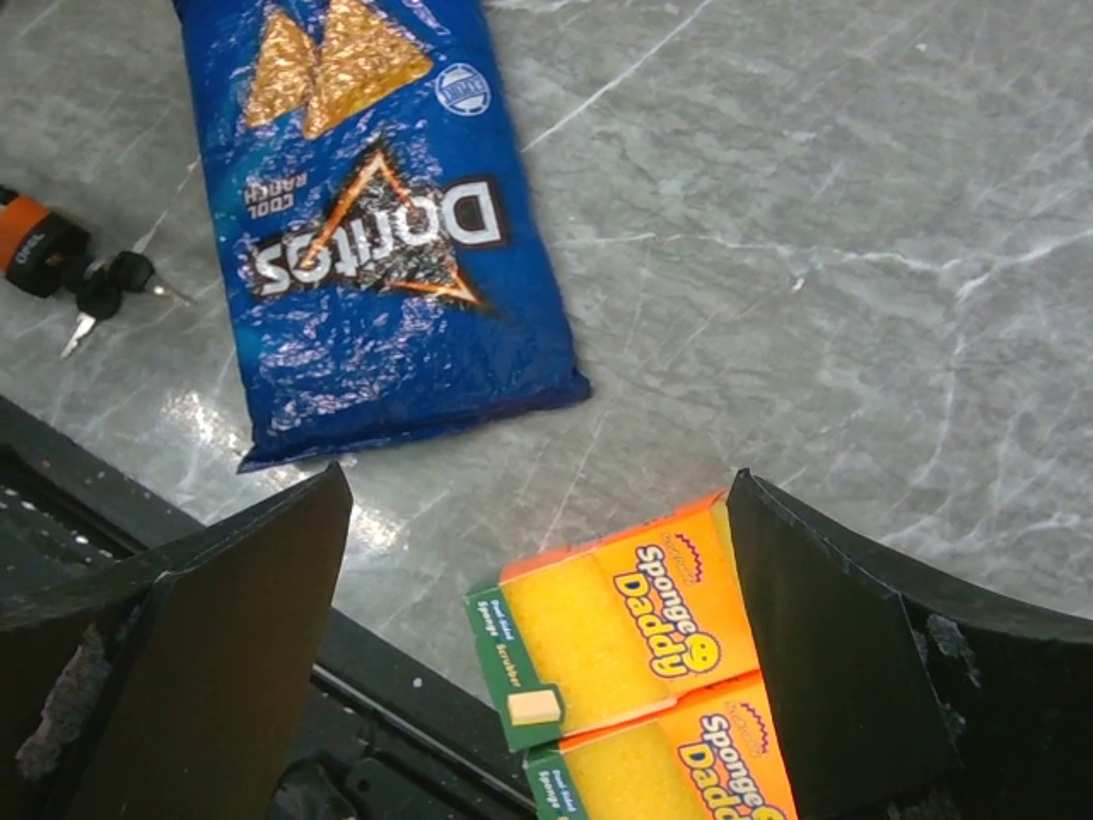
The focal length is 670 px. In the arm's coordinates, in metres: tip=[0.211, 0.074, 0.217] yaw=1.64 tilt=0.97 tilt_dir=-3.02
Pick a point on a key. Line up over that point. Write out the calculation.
Key: pixel (96, 299)
Where the gripper would land: (581, 477)
Error right in the image ≈ -0.274 m
Error up in the image ≈ 0.099 m
Image right, in the arm's axes = (cos(yaw), sin(yaw)) = (cos(1.64), sin(1.64)) = (-0.069, 0.998)
Image up, in the arm's axes = (-sin(yaw), cos(yaw)) = (-0.998, -0.069)
Move = error right × image right + error up × image up = -0.274 × (-0.069, 0.998) + 0.099 × (-0.998, -0.069) = (-0.080, -0.280) m
Target = tip + move = (0.211, 0.074) + (-0.080, -0.280) = (0.131, -0.206) m
Distance to move = √((-0.080)² + (-0.280)²) = 0.291 m
Lined up already (within 0.02 m)? 0.291 ≥ 0.02, so no
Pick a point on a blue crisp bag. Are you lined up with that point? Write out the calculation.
Blue crisp bag: pixel (397, 303)
Where the gripper would land: (581, 477)
Error right in the image ≈ -0.091 m
Error up in the image ≈ 0.088 m
Image right, in the arm's axes = (cos(yaw), sin(yaw)) = (cos(1.64), sin(1.64)) = (-0.069, 0.998)
Image up, in the arm's axes = (-sin(yaw), cos(yaw)) = (-0.998, -0.069)
Move = error right × image right + error up × image up = -0.091 × (-0.069, 0.998) + 0.088 × (-0.998, -0.069) = (-0.082, -0.097) m
Target = tip + move = (0.211, 0.074) + (-0.082, -0.097) = (0.129, -0.023) m
Distance to move = √((-0.082)² + (-0.097)²) = 0.127 m
Lined up (within 0.02 m)? 0.127 ≥ 0.02, so no
